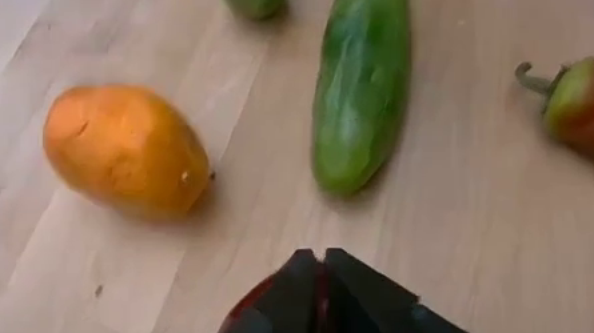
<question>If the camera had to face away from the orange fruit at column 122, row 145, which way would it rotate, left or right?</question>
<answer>right</answer>
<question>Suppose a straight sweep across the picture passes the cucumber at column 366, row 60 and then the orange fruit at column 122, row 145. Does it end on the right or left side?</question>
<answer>left</answer>
